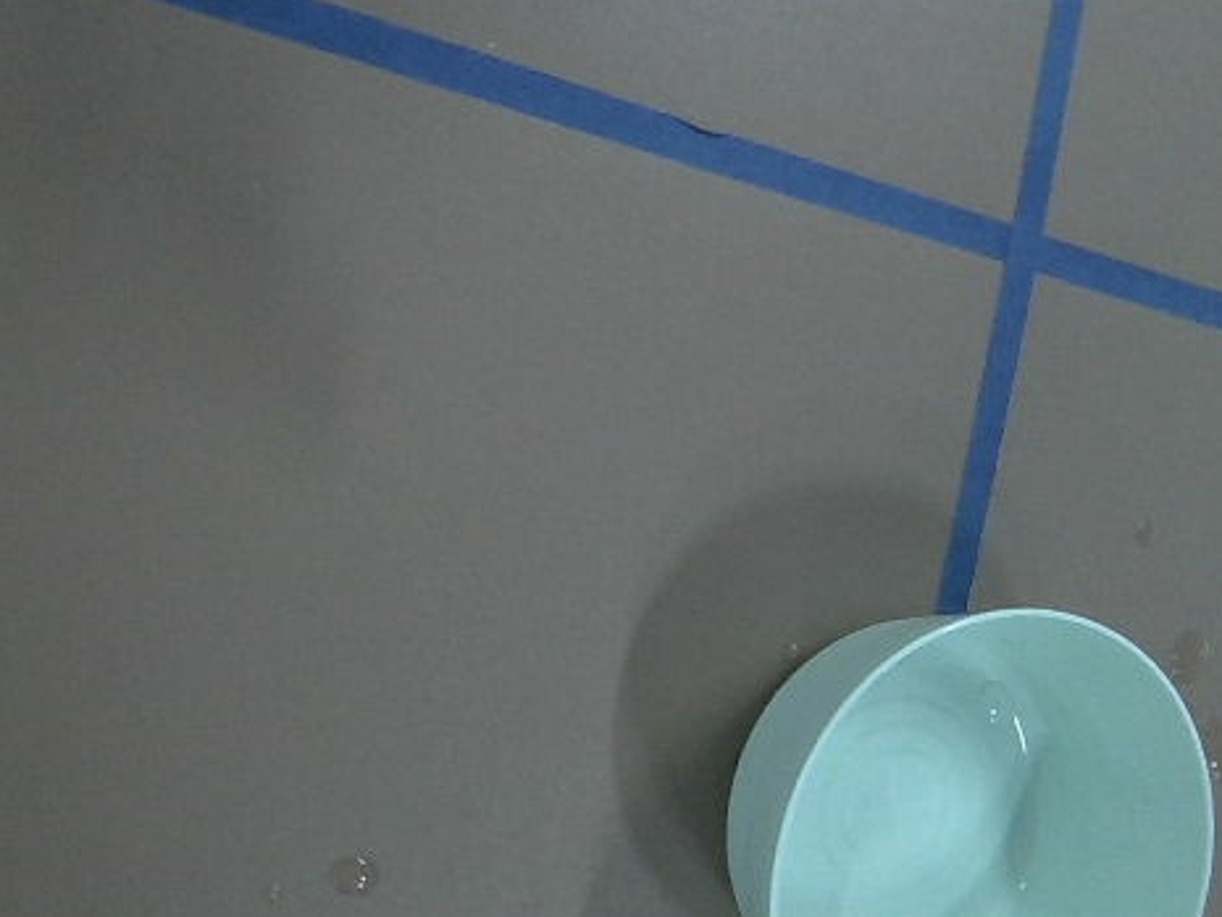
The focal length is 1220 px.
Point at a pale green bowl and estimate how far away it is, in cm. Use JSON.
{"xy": [968, 823], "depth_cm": 31.5}
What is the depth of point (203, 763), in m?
0.26
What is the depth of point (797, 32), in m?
0.29
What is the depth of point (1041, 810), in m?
0.32
